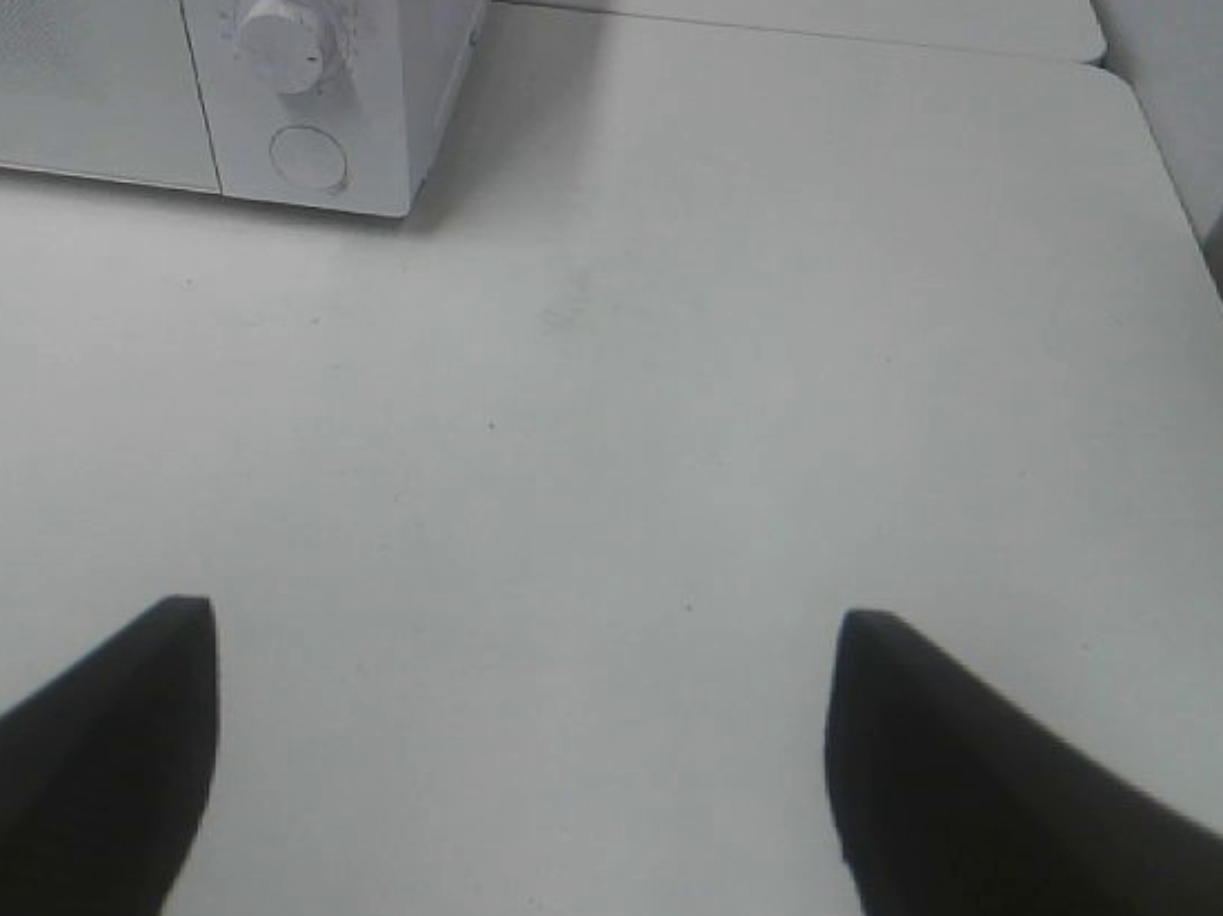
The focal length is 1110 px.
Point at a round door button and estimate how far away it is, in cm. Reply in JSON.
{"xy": [305, 154], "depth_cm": 51.1}
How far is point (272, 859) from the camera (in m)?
0.338
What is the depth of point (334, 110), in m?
0.491
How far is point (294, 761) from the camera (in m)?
0.359
